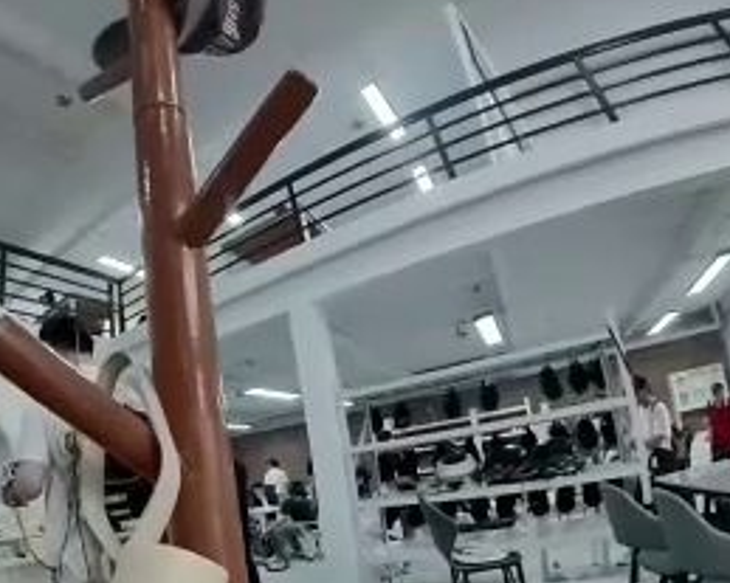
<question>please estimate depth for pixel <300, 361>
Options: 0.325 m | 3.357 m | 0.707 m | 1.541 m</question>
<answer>3.357 m</answer>
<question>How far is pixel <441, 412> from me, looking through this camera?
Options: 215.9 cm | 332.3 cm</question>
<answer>332.3 cm</answer>
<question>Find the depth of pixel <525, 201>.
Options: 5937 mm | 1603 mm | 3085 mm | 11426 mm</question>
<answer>3085 mm</answer>
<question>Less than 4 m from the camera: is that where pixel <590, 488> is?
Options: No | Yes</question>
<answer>Yes</answer>
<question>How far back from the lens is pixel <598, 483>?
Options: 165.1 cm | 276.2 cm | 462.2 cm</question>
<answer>276.2 cm</answer>
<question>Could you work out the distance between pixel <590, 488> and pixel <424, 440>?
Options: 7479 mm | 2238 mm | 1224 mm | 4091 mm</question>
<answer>1224 mm</answer>
